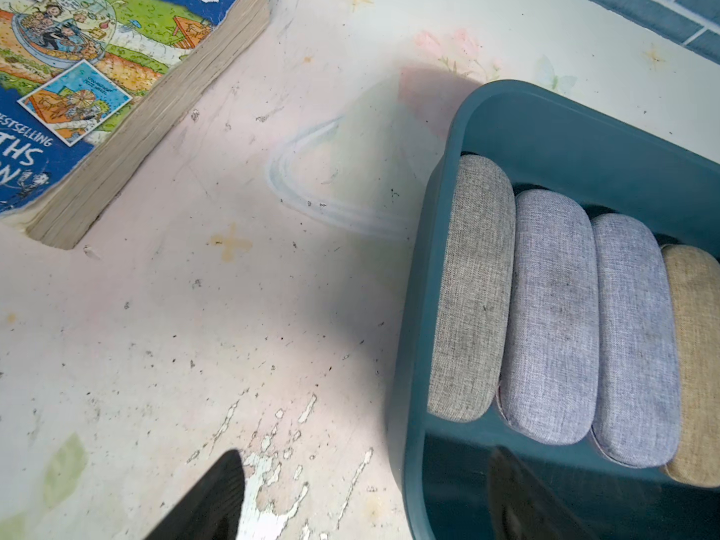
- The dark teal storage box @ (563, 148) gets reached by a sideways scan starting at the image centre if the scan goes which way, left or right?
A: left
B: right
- B
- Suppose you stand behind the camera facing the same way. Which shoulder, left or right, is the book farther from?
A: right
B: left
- A
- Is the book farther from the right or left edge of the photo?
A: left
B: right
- B
